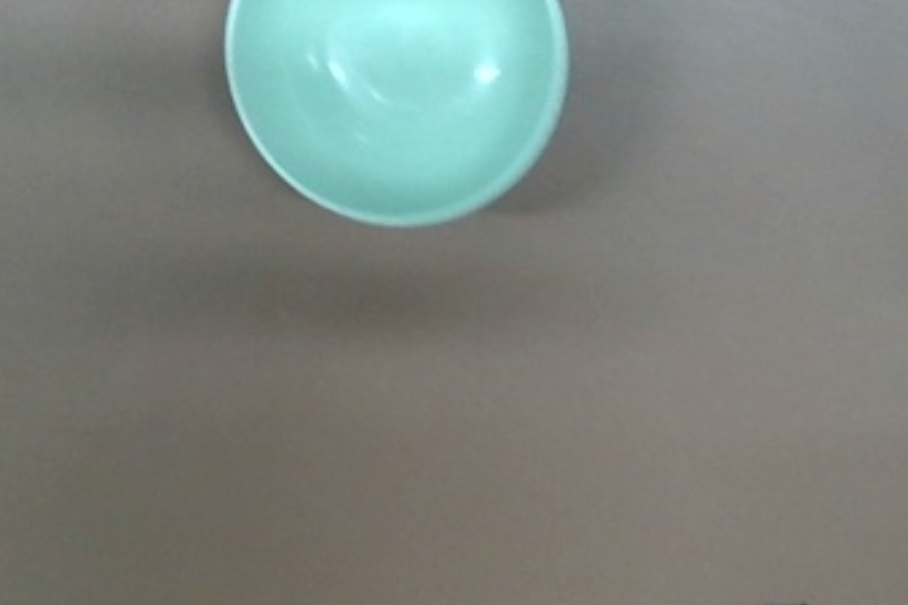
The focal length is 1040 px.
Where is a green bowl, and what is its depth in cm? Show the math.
Location: (395, 28)
Endpoints: (226, 52), (566, 52)
Apparent size = 566 − 226 = 340 px
True size ≈ 13.9 cm
Distance = focal length × true size ÷ apparent size = 1040 × 13.9 ÷ 340 = 42.5 cm
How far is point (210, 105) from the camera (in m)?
0.47
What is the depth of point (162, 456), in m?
0.51
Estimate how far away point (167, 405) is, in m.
0.50
